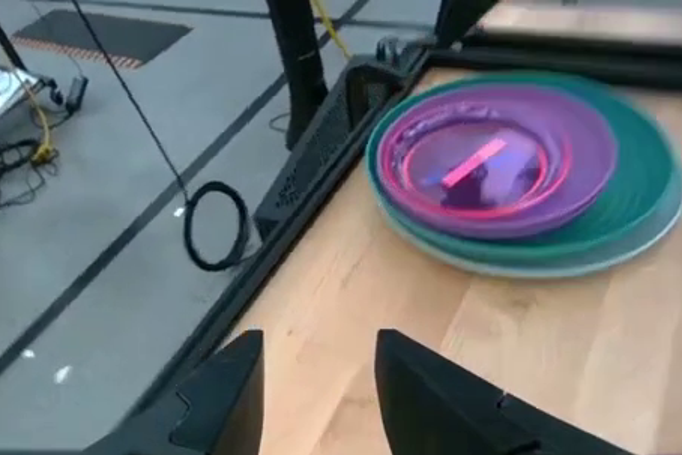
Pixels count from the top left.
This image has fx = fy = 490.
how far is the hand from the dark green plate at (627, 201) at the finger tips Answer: roughly 15.3 inches
